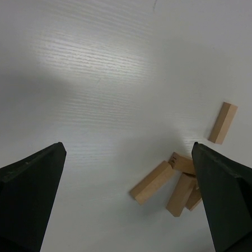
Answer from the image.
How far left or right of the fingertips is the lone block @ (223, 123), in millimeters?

Right 159mm.

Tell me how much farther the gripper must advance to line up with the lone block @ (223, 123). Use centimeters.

Approx. 16cm.

